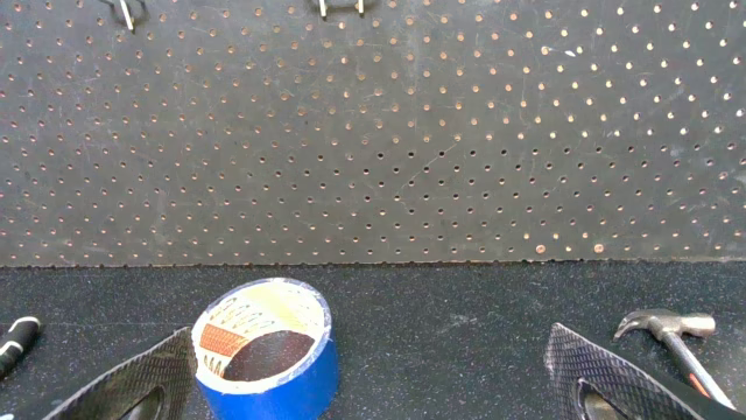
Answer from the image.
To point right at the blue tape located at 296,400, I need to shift 1.7 inches left and 4.8 inches down.
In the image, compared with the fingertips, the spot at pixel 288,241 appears higher.
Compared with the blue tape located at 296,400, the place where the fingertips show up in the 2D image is higher.
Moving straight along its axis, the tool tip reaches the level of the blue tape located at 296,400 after 2.6 inches.
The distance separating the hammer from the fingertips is 10.6 inches.
